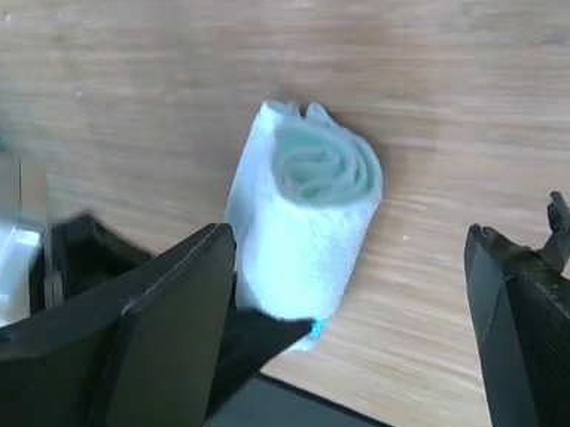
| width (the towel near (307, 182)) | 2.6 inches |
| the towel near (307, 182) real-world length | 3.9 inches |
